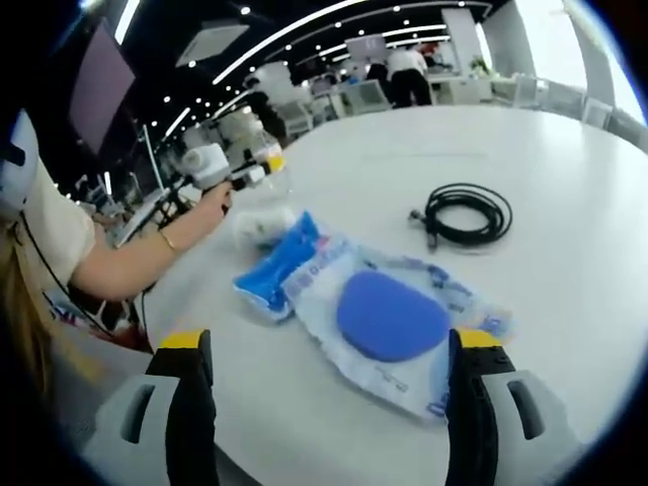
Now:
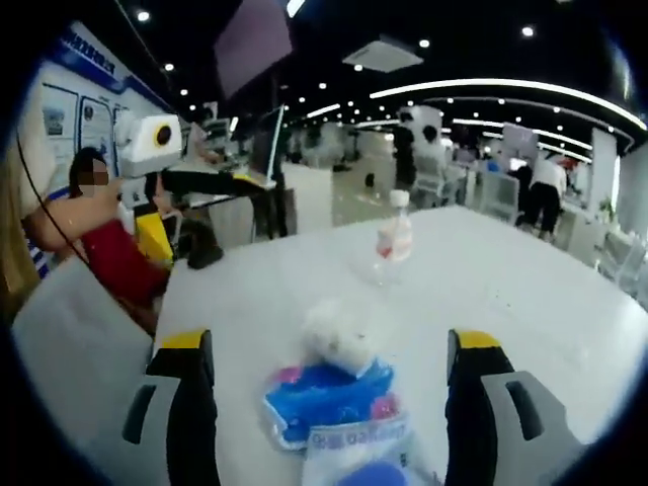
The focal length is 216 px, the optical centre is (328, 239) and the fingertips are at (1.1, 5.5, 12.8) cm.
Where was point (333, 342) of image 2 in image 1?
[258, 226]
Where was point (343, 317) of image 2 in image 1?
[256, 211]
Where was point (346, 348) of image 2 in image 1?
[268, 224]
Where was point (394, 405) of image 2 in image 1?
[329, 237]
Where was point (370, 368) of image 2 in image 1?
[293, 225]
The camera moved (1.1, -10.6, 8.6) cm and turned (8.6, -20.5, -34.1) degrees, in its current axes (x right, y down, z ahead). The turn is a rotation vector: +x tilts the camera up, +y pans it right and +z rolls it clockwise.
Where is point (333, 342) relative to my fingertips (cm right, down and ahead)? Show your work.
Match in image 1: (258, 226)
Lens distortion: too large to triangulate
Estimated depth ≈ 21.0 cm
Right of the camera ≈ 0.5 cm
Down from the camera ≈ 11.0 cm
Offset = (right, down, depth) − fingertips = (0.5, 11.0, 21.0) − (1.1, 5.5, 12.8) = (-0.6, 5.5, 8.2) cm
Is that point where the fingertips would close? no
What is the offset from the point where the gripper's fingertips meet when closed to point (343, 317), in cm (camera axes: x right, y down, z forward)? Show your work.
Match in image 1: (256, 211)
Lens distortion: too large to triangulate
Estimated depth ≈ 23.5 cm
Right of the camera ≈ 1.7 cm
Down from the camera ≈ 9.0 cm
Offset = (right, down, depth) − fingertips = (1.7, 9.0, 23.5) − (1.1, 5.5, 12.8) = (0.6, 3.5, 10.7) cm
Is that point where the fingertips would close? no
